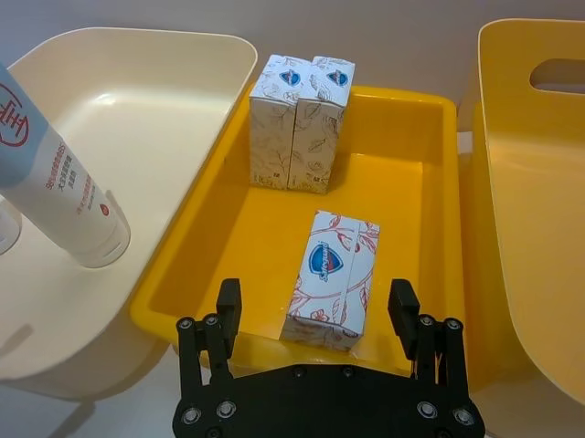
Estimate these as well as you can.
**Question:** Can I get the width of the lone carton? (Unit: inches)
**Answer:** 1.3 in

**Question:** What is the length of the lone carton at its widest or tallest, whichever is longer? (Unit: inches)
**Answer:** 2.6 in

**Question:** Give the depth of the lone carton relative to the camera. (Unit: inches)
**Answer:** 6.6 in

